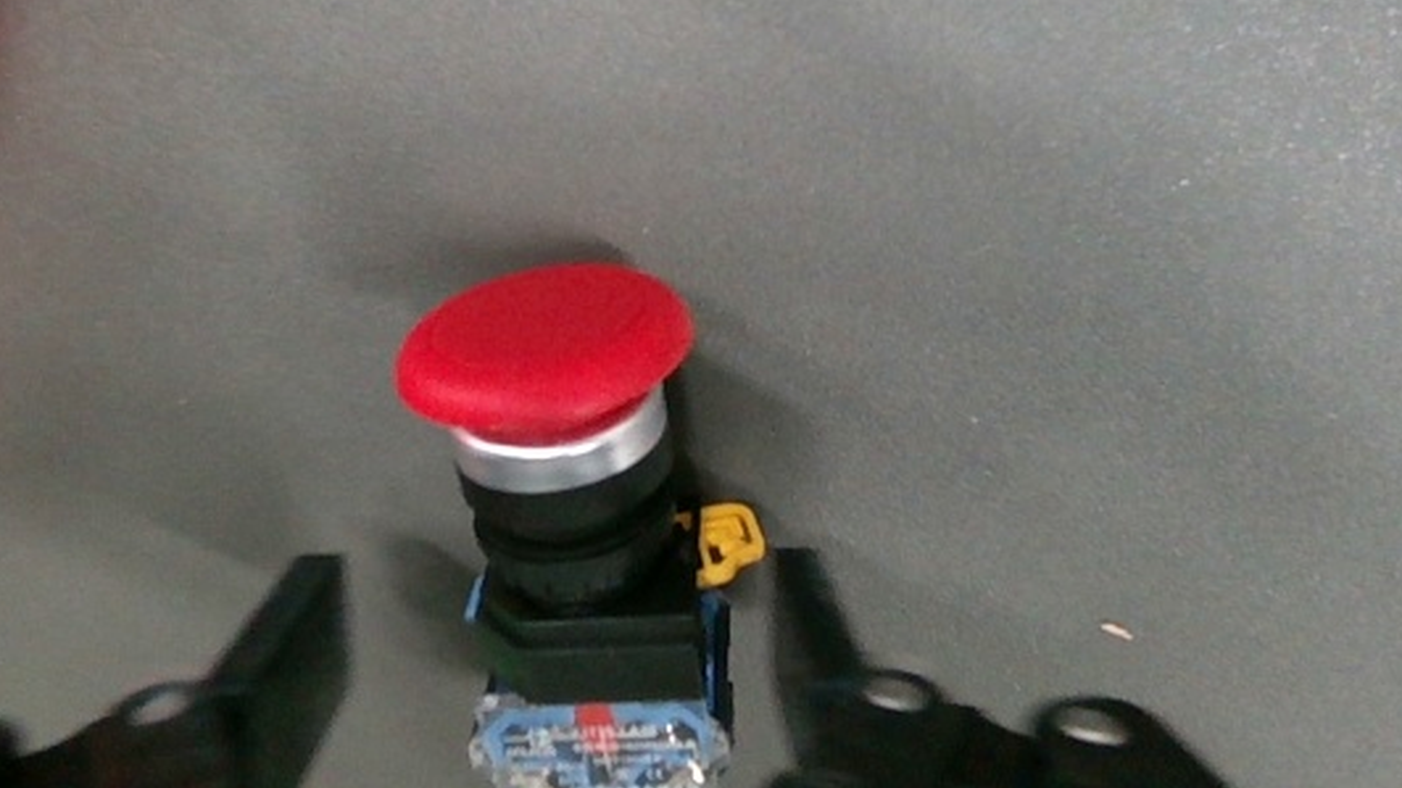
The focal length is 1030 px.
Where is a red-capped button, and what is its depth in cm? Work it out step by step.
Location: (544, 354)
Endpoints: (397, 384), (692, 325)
Span in pixels = sqrt((692 - 397)^2 + (384 - 325)^2) = 301 px
Physical span: about 3.7 cm
Distance = focal length * physical span / span in pixels = 1030 * 3.7 / 301 = 12.7 cm
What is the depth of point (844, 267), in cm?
14.5
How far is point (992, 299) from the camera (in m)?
0.144
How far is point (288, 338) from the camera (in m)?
0.158
